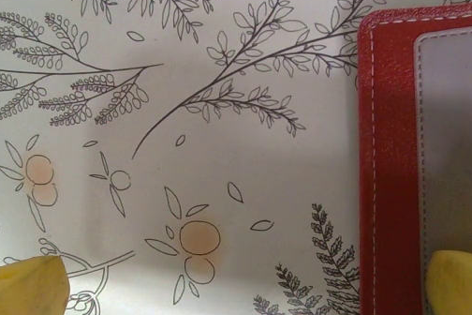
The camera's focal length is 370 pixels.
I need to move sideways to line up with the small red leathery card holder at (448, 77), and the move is 5 cm right.
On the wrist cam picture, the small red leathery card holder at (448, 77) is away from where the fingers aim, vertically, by 5 cm up.
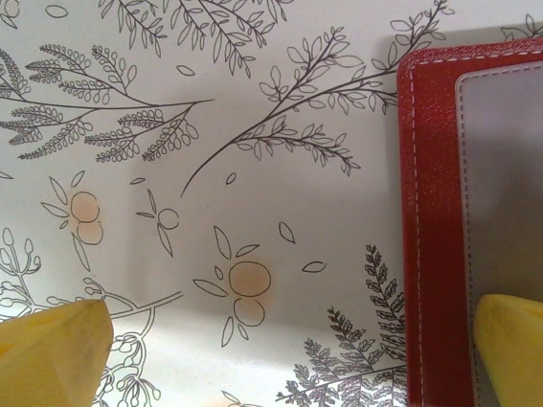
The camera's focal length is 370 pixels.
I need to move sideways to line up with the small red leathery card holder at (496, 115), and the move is 5 cm right.
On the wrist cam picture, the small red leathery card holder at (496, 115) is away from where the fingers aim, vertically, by 5 cm up.
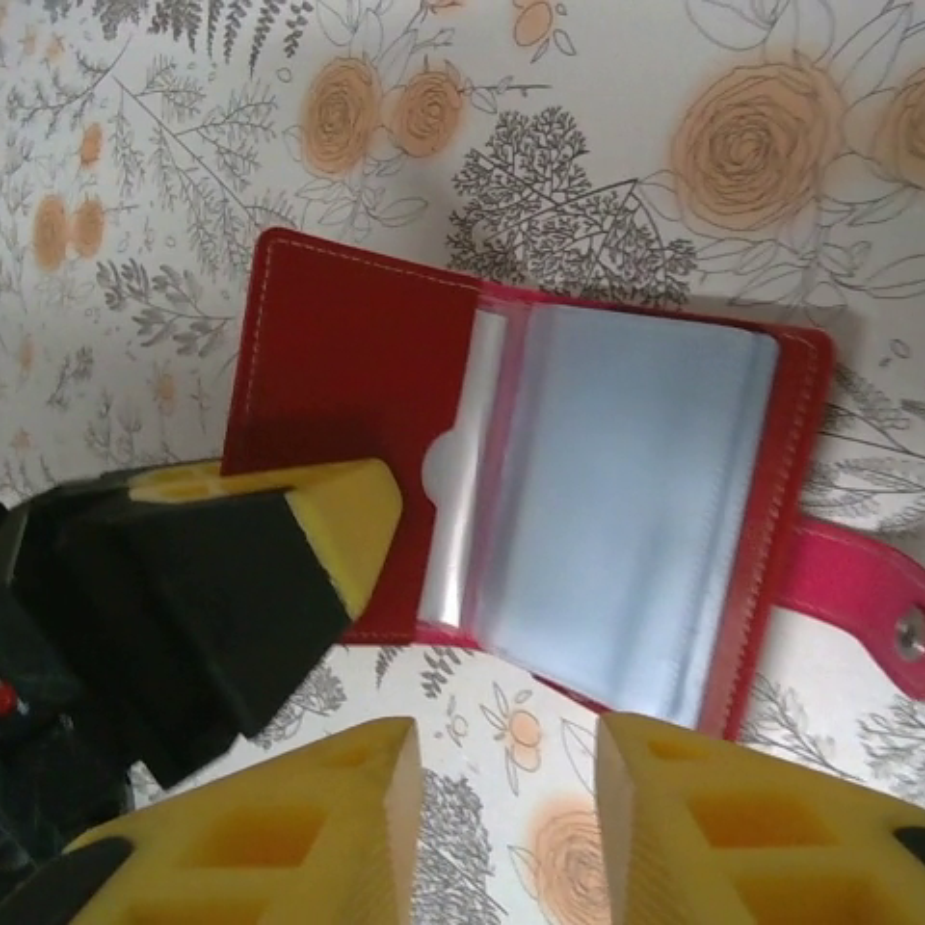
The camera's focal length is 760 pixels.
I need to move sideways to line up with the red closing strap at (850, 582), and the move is 8 cm right.
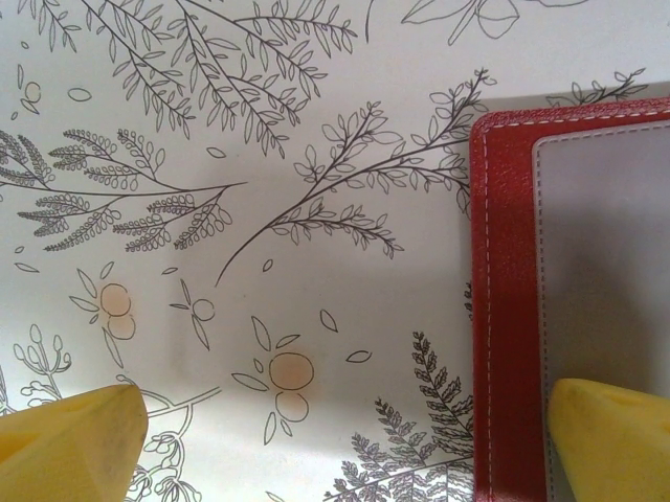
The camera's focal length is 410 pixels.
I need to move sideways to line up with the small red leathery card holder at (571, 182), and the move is 5 cm right.
